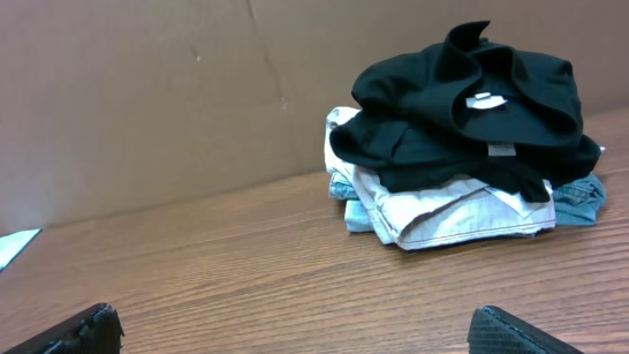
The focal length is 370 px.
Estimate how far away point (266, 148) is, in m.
0.634
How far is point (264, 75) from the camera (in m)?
0.571
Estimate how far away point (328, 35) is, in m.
0.533
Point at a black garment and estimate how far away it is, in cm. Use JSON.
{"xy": [416, 137], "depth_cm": 36.6}
